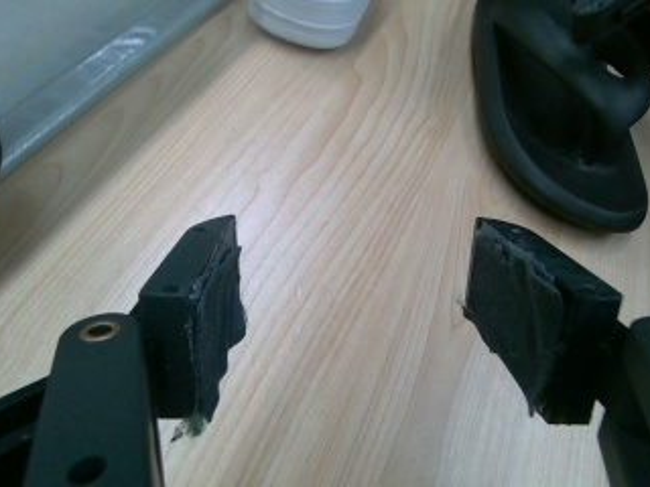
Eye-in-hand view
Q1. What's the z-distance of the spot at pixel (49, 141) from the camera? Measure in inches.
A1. 9.0 inches

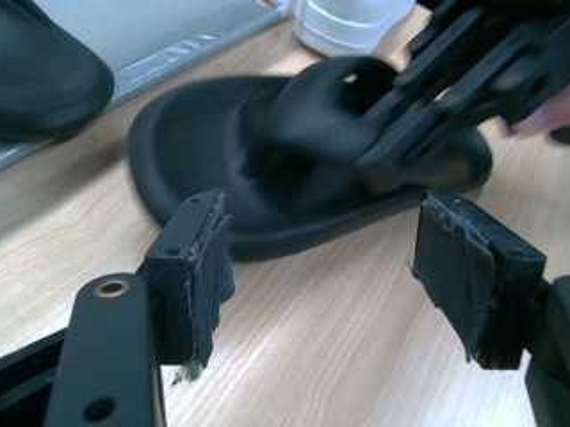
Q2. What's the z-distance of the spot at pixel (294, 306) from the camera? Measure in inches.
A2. 8.7 inches

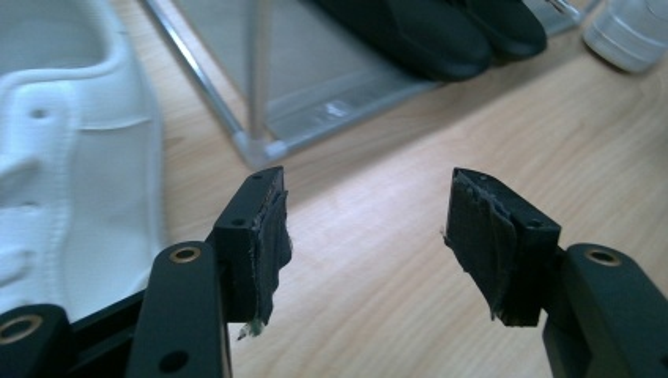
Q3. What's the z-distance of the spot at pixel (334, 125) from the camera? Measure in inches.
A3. 10.3 inches

